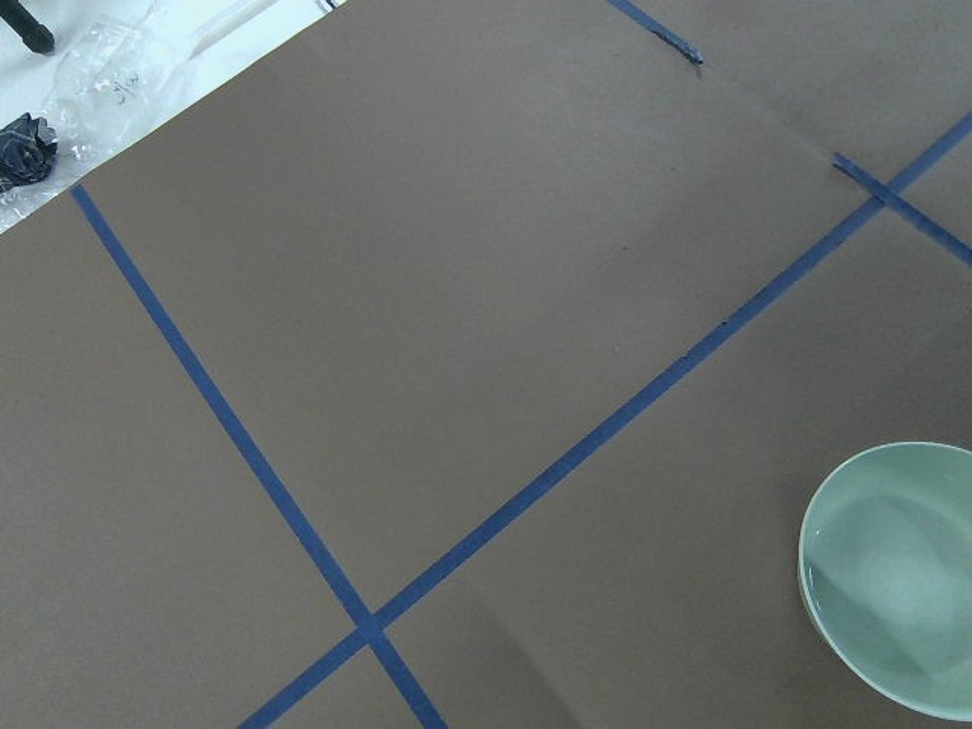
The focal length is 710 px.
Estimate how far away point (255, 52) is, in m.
0.691
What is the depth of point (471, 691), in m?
0.358
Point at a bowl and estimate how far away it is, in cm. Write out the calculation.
Location: (886, 535)
Opposite edges: (885, 445), (885, 694)
Span in pixels = 694 − 445 = 249 px
Physical span ≈ 11.8 cm
Depth = focal length × physical span / span in pixels = 710 × 11.8 / 249 = 33.6 cm
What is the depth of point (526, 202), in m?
0.467
